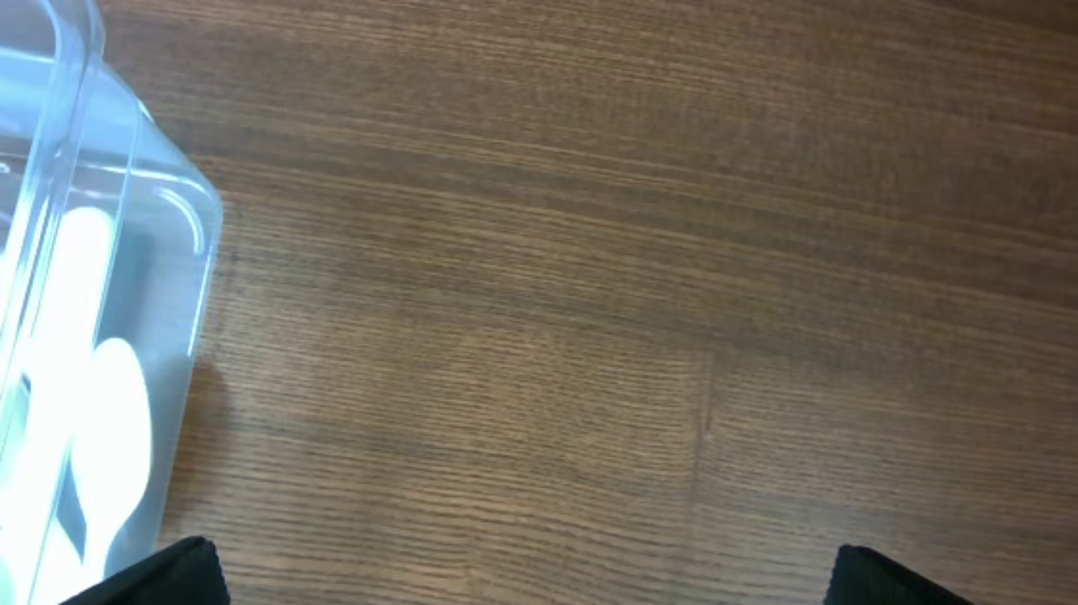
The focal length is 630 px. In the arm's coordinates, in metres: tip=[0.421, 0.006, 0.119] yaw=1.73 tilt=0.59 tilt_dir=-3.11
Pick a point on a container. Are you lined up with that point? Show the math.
Container: at (50, 164)
Where the gripper would land: (495, 499)
Gap right in the picture ≈ -0.099 m
Gap up in the picture ≈ 0.078 m
Picture right, in the arm's axes = (cos(yaw), sin(yaw)) = (cos(1.73), sin(1.73)) = (-0.159, 0.987)
Picture up, in the arm's axes = (-sin(yaw), cos(yaw)) = (-0.987, -0.159)
Move = gap right · picture right + gap up · picture up = -0.099 · (-0.159, 0.987) + 0.078 · (-0.987, -0.159) = (-0.061, -0.110) m
New position = tip + move = (0.421, 0.006) + (-0.061, -0.110) = (0.360, -0.104) m
Distance to move = √((-0.061)² + (-0.110)²) = 0.126 m
Lined up (within 0.02 m)? 0.126 ≥ 0.02, so no
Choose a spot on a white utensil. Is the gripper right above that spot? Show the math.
White utensil: at (114, 429)
Where the gripper would land: (495, 499)
Gap right in the picture ≈ -0.123 m
Gap up in the picture ≈ 0.023 m
Picture right, in the arm's axes = (cos(yaw), sin(yaw)) = (cos(1.73), sin(1.73)) = (-0.159, 0.987)
Picture up, in the arm's axes = (-sin(yaw), cos(yaw)) = (-0.987, -0.159)
Move = gap right · picture right + gap up · picture up = -0.123 · (-0.159, 0.987) + 0.023 · (-0.987, -0.159) = (-0.003, -0.125) m
New position = tip + move = (0.421, 0.006) + (-0.003, -0.125) = (0.418, -0.119) m
Distance to move = √((-0.003)² + (-0.125)²) = 0.125 m
Lined up (within 0.02 m)? 0.125 ≥ 0.02, so no
